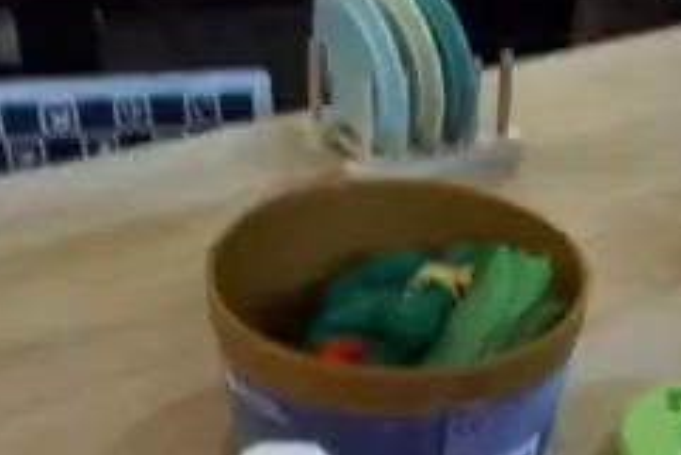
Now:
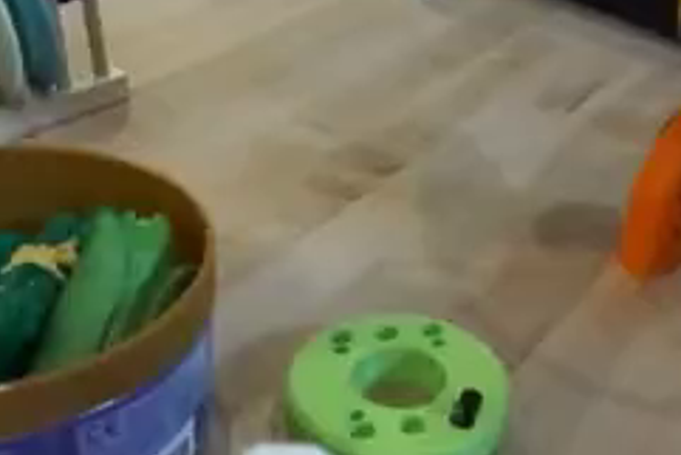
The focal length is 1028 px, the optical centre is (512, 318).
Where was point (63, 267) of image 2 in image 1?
[459, 286]
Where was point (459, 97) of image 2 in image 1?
out of view
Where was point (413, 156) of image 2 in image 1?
out of view
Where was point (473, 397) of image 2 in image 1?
out of view
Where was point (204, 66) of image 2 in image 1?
[589, 138]
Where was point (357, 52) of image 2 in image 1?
out of view
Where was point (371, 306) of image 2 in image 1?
out of view
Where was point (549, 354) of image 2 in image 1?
out of view
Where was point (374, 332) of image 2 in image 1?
out of view
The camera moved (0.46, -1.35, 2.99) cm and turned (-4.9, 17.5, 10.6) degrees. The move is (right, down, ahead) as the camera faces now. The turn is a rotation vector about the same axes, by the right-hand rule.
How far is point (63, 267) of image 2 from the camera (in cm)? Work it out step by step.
Match in image 1: (459, 286)
Lens distortion: small
With the camera's turn undone = (459, 286) rotated by (4.9, -17.5, -10.6) degrees = (115, 234)
Parallax in x = 115 - 63 = 52 px
Pixels from centre = 115 - 512 = -397 px
Depth = (focal length × move right - pixels from centre × move ahead) / parallax = (1028 × 0.46 - (-397) × 2.99) / 52 = (472.88 - (-1187.03)) / 52 = 1659.91 / 52 = 31.9 cm
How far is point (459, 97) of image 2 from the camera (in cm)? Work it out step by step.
Match in image 1: out of view, so can't triangulate
Depth ≈ 67.5 cm
